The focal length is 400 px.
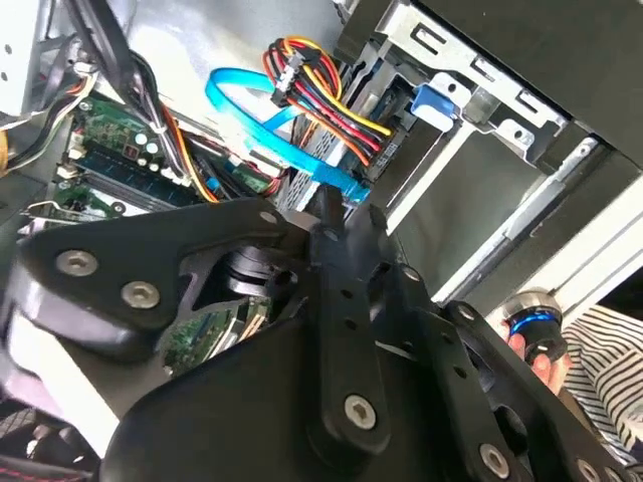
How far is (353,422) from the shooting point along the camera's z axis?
61 mm

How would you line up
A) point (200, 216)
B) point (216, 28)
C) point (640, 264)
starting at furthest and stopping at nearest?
point (640, 264) → point (216, 28) → point (200, 216)

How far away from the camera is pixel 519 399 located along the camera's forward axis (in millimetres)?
94

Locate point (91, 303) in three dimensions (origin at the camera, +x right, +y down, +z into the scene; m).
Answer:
(-0.036, 0.010, 0.063)

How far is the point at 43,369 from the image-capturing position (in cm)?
6.7

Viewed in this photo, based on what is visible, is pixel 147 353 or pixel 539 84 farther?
pixel 539 84

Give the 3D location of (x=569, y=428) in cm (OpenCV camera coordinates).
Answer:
(5.4, 4.1, 8.6)

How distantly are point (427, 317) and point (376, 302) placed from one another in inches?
1.02

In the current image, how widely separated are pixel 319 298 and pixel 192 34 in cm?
26.2

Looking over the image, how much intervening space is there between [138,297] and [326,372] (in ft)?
0.114

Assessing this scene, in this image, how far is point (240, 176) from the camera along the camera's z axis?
27.4cm

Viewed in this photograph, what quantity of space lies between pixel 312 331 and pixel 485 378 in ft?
0.170

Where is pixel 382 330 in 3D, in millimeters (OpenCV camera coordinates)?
(18, 26, 112)

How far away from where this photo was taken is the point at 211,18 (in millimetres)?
271

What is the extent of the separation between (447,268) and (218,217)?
168mm

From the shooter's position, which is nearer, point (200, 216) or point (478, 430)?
point (478, 430)

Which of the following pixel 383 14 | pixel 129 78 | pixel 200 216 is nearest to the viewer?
pixel 200 216

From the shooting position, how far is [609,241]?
394 millimetres

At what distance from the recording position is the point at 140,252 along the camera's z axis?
0.077m

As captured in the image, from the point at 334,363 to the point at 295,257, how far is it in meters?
0.047

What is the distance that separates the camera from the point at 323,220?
126mm

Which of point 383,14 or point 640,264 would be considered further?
point 640,264

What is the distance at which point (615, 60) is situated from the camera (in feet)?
0.433
